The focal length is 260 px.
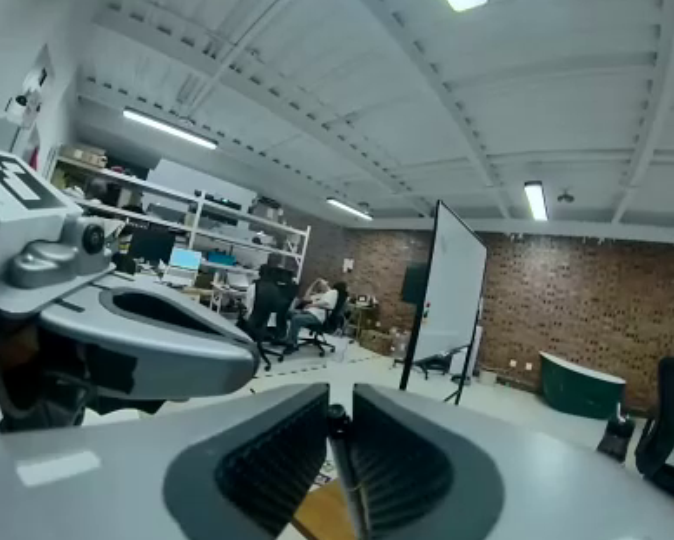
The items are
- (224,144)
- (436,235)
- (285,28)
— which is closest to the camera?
(436,235)

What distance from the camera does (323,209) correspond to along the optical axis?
547.5 centimetres

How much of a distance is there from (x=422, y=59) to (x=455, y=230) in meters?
1.308

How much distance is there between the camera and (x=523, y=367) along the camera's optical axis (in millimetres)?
3477

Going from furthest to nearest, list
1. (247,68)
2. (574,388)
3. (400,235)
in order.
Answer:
(400,235), (574,388), (247,68)

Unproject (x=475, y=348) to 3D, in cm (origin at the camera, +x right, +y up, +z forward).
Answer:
(219.6, -127.2, 382.5)

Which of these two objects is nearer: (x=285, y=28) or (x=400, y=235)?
(x=285, y=28)

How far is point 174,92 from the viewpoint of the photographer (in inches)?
97.22

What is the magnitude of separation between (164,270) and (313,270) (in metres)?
3.407

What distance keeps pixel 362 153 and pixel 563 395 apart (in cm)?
424.3

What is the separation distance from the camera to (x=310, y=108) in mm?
2574

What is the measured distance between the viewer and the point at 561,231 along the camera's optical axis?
10.956 feet

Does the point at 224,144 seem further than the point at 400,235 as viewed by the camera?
No

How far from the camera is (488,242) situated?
4168 millimetres

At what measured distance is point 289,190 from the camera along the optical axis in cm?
489.3

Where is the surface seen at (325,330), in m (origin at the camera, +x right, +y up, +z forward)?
(-0.182, -0.967, 4.118)

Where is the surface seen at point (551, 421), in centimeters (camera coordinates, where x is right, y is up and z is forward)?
(251.6, -183.6, 234.4)

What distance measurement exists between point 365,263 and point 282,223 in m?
1.995

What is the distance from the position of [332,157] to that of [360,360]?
3.132 metres

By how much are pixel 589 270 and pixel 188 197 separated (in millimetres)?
5922

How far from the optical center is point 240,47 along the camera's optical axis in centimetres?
155.5

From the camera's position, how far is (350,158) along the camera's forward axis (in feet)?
10.706
